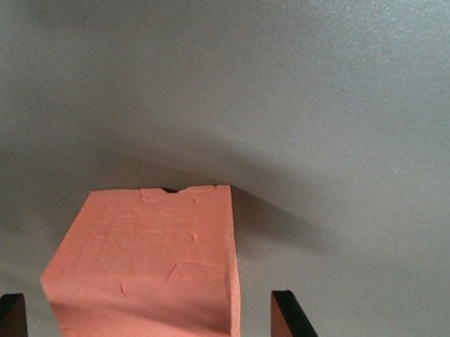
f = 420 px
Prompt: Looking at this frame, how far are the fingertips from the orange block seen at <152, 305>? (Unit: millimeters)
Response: 41 millimeters in a straight line.

